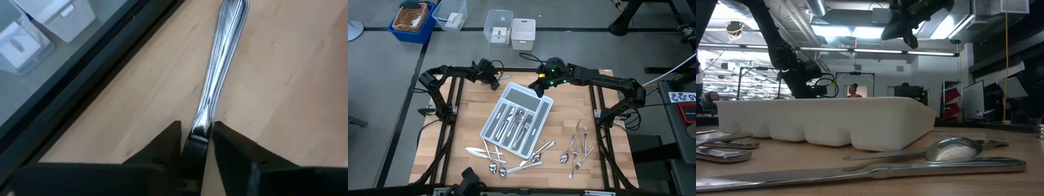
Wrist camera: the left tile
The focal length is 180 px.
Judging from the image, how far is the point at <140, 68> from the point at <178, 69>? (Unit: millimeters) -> Looks like 24 millimeters.
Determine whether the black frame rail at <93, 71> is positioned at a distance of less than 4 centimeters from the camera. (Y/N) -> N
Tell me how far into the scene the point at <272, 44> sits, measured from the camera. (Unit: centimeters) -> 11.1 centimeters.
